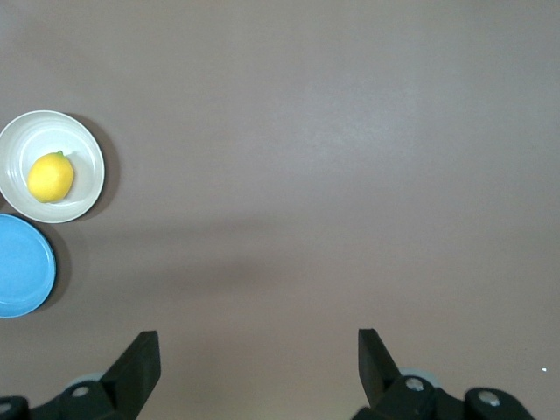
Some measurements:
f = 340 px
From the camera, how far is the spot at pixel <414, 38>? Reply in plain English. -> Maybe 575 mm.
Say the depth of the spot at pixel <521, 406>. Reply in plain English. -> Close to 94 mm.
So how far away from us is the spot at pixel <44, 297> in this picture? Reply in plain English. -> Roughly 613 mm from the viewpoint.
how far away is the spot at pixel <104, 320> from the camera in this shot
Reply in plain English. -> Roughly 645 mm from the viewpoint.
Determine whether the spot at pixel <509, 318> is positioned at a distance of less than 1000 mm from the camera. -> Yes.
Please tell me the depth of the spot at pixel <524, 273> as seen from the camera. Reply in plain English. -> The camera is 616 mm from the spot at pixel <524, 273>.
